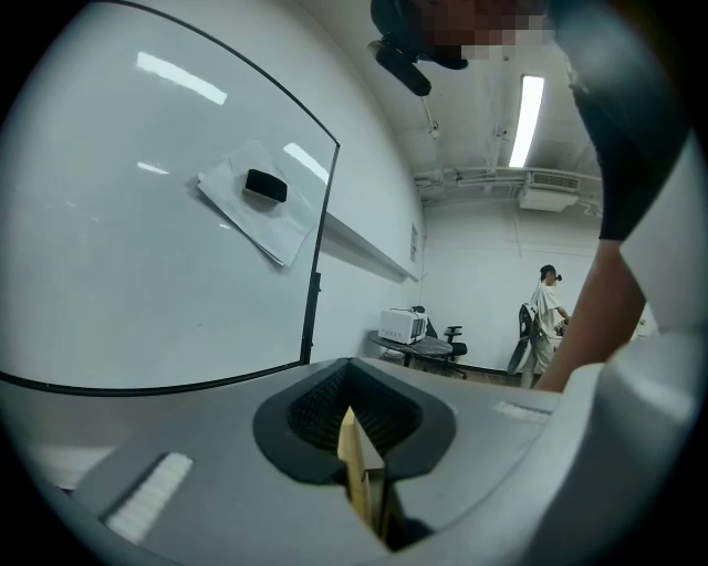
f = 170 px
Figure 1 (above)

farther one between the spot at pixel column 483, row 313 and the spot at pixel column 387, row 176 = The spot at pixel column 483, row 313.
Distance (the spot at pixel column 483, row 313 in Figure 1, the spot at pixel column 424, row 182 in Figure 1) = 2.62 m.
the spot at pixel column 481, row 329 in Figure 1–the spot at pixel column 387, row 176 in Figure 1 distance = 2.92 m.
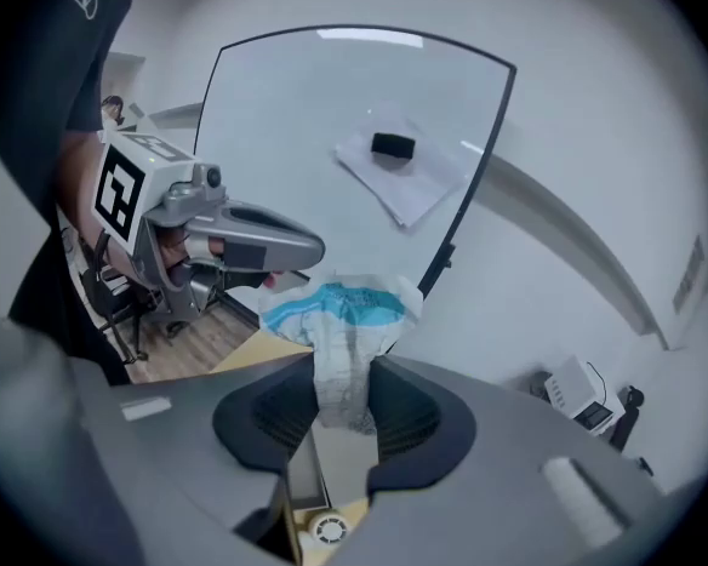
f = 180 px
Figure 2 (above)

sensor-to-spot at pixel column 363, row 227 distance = 0.54 m.
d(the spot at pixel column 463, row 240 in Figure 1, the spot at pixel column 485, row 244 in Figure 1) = 0.43 m.
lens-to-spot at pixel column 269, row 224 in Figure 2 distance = 0.16 m.
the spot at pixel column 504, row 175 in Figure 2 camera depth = 0.59 m.
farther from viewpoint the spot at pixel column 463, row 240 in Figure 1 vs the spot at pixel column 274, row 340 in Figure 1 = The spot at pixel column 463, row 240 in Figure 1.
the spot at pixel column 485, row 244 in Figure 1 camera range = 2.64 m.
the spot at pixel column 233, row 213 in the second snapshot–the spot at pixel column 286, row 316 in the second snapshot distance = 0.11 m.
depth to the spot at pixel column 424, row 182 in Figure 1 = 2.67 m.
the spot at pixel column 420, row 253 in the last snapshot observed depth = 0.53 m.
